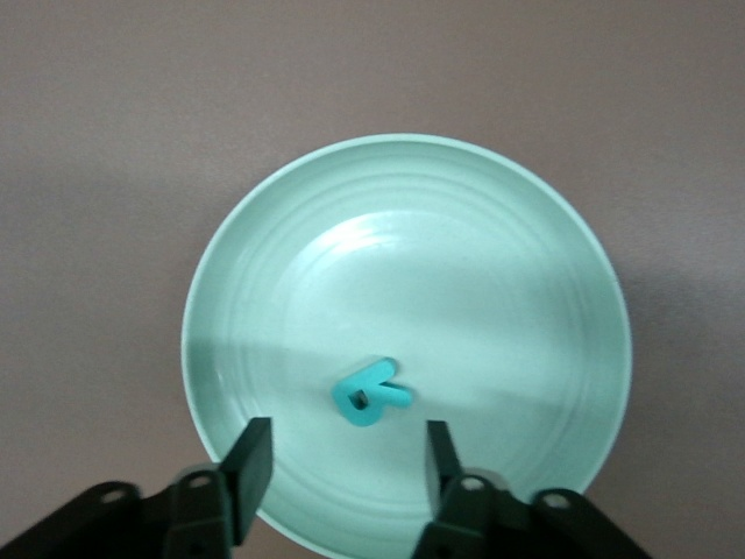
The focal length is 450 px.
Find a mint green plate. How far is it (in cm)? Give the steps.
Pixel: (412, 249)
Opposite edges: (194, 417), (607, 260)
Apparent span = √((607 - 194)² + (417 - 260)²) = 442 px
Actual span ≈ 19.8 cm
Distance from the camera = focal length × actual span / apparent span = 450 × 19.8 / 442 = 20.2 cm
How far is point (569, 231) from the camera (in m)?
0.19
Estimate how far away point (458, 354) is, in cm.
21.9
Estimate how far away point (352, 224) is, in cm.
21.6
